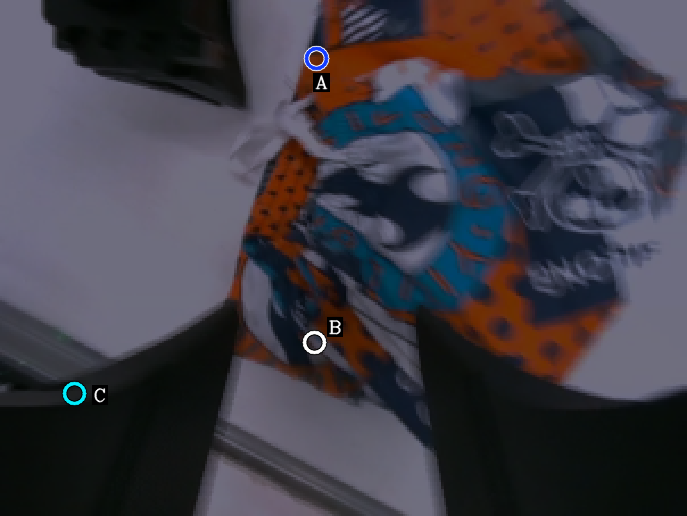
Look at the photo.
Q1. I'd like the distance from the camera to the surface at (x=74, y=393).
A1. ~71 millimetres

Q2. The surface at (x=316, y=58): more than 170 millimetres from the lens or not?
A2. yes

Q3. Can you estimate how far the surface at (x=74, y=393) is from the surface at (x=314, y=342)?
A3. ~218 millimetres

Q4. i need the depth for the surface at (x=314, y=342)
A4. ~285 millimetres

